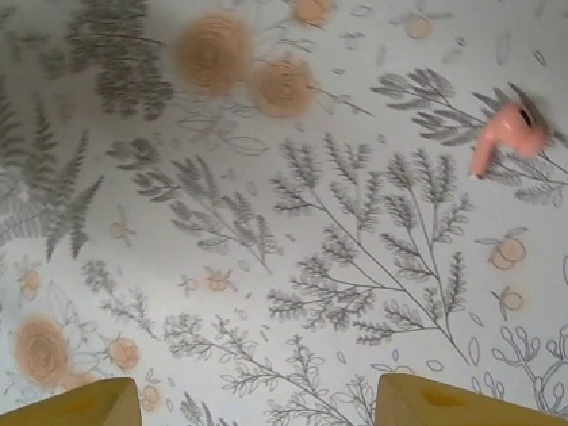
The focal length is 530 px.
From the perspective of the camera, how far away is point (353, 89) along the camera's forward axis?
0.234m

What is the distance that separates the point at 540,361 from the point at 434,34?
138mm

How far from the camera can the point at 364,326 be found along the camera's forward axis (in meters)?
0.236

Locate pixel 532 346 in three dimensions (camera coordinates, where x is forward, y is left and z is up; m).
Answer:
(0.215, -0.098, -0.053)

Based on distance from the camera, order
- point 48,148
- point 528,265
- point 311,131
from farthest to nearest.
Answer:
1. point 48,148
2. point 311,131
3. point 528,265

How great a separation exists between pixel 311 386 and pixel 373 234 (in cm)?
7.6

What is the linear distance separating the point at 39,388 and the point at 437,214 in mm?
241

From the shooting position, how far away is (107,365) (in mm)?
283

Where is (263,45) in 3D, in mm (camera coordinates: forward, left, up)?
(247, 10, 79)

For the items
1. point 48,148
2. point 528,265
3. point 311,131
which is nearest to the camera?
point 528,265

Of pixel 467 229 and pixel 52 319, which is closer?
pixel 467 229

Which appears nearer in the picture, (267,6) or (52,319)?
(267,6)

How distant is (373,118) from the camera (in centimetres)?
23.2

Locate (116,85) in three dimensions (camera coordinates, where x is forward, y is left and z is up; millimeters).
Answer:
(275, 89, 68)

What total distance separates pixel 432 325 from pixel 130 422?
165 millimetres

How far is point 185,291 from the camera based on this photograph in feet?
0.870

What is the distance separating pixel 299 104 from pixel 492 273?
0.110m

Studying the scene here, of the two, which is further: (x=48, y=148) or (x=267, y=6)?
(x=48, y=148)

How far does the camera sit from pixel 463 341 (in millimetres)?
223

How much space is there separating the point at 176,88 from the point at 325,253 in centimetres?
11.1

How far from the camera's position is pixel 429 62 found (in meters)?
0.223

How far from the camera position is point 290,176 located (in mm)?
245

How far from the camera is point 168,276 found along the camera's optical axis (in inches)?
10.56
